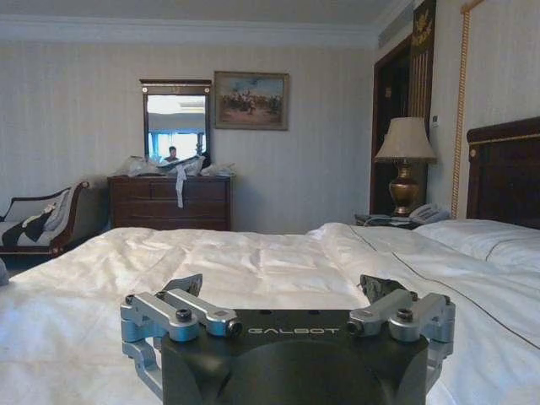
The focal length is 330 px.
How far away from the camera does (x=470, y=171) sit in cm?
196.2

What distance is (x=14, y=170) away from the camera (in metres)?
3.532

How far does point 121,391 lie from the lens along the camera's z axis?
1.652 feet

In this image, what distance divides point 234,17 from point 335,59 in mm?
1154

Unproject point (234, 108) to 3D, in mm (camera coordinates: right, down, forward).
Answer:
(-345, -1054, 3595)

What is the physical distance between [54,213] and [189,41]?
2190mm

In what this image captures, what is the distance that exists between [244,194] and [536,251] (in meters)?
2.838

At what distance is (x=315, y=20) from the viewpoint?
3.426 metres

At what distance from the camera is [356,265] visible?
102.3cm

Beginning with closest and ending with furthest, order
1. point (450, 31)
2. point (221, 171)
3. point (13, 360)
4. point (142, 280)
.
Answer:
point (13, 360), point (142, 280), point (450, 31), point (221, 171)

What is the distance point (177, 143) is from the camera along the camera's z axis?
3.568 m

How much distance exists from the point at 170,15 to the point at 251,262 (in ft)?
10.186

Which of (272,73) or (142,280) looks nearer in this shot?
(142,280)

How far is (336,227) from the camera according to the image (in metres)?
1.586

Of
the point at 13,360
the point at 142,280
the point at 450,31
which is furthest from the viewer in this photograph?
the point at 450,31

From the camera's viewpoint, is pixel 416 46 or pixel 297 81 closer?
pixel 416 46

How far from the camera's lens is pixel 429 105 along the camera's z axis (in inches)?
99.16

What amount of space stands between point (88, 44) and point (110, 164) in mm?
1271

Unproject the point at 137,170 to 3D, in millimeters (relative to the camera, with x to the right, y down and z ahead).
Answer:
(-1245, -332, 3189)

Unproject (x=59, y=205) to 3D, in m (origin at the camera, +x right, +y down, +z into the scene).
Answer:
(-1.856, 0.002, 2.950)

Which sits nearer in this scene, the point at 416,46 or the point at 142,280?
the point at 142,280

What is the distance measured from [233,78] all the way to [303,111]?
843 millimetres

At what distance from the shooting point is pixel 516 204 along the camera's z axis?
1.645 m
